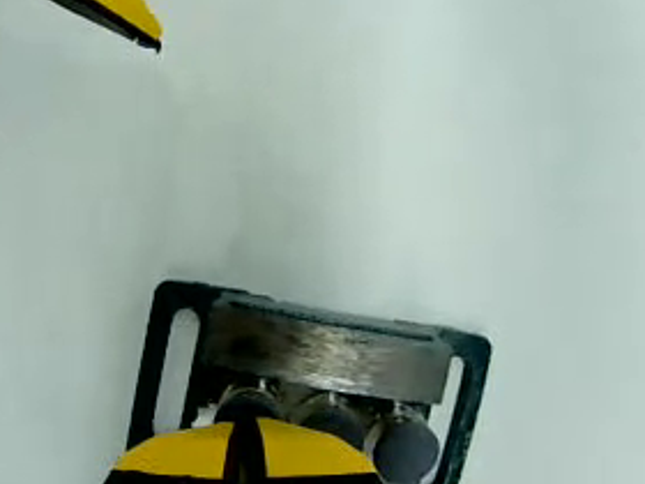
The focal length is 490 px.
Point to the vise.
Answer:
(190, 342)

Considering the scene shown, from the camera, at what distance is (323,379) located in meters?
0.15

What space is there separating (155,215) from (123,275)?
2.9cm

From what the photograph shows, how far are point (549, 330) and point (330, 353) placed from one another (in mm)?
108

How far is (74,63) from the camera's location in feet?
0.64

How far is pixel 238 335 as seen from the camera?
147 mm

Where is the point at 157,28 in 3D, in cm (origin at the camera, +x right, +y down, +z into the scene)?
(-4.1, -5.5, 11.3)

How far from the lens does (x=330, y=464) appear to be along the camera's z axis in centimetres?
9.0

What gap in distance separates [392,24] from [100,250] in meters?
0.16

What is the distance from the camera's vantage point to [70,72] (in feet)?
0.64

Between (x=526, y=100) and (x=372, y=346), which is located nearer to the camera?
(x=372, y=346)

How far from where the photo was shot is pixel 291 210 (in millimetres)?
195

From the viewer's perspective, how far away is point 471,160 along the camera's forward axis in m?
0.20

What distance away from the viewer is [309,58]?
0.659ft

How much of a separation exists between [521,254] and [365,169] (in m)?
0.08

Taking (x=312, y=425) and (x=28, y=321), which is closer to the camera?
(x=312, y=425)

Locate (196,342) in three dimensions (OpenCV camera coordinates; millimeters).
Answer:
(-48, 40, 186)

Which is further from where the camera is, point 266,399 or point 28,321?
point 28,321
